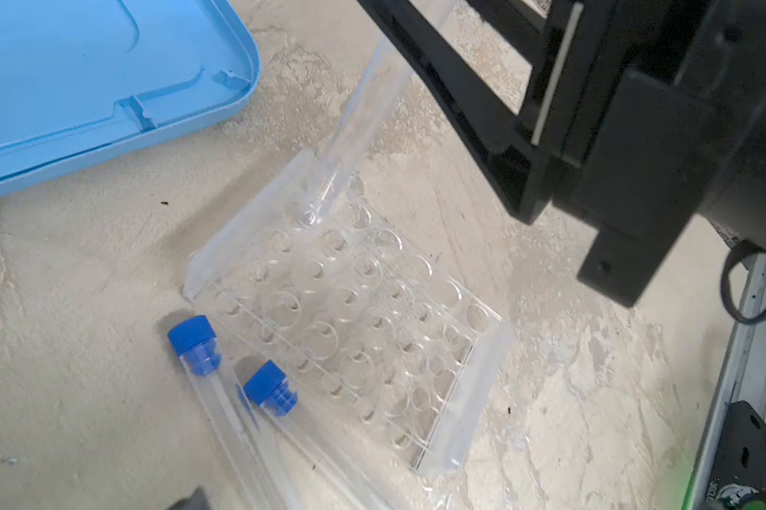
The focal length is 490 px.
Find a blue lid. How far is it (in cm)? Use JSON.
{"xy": [15, 33], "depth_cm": 21.2}
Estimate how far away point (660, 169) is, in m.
0.096
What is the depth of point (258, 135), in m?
0.261
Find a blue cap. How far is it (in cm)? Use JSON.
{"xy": [194, 337], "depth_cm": 19.6}
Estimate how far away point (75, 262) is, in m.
0.195
